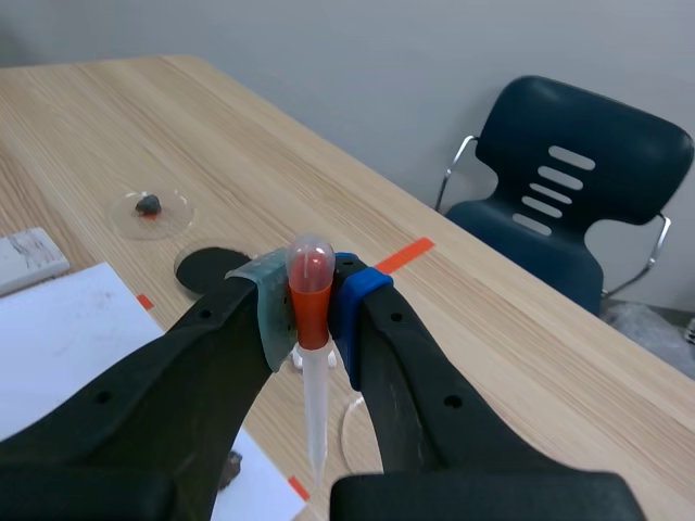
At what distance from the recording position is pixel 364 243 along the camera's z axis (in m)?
0.525

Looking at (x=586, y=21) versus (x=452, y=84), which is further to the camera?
(x=452, y=84)

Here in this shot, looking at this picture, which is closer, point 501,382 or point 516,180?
point 501,382

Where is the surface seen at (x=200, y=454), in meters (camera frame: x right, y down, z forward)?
(-0.028, 0.036, 0.077)

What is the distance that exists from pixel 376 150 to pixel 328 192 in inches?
26.75

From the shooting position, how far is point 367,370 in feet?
0.305

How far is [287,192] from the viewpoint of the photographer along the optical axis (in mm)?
573

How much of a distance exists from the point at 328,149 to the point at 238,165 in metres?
0.154

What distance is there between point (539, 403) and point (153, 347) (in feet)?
1.335

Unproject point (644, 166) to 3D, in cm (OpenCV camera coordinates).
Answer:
(65.3, -20.7, 94.4)

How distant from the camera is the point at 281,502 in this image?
0.294 meters

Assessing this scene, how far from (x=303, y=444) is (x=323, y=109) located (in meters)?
1.021

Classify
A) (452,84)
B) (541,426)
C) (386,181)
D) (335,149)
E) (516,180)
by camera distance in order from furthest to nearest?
(516,180), (452,84), (335,149), (386,181), (541,426)

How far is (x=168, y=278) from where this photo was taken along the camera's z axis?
0.423 meters

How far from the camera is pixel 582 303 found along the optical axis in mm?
1042

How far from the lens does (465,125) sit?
44.16 inches

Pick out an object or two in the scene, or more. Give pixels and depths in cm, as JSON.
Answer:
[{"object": "dropper", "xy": [313, 380], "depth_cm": 12.4}]

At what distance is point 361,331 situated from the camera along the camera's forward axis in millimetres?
96
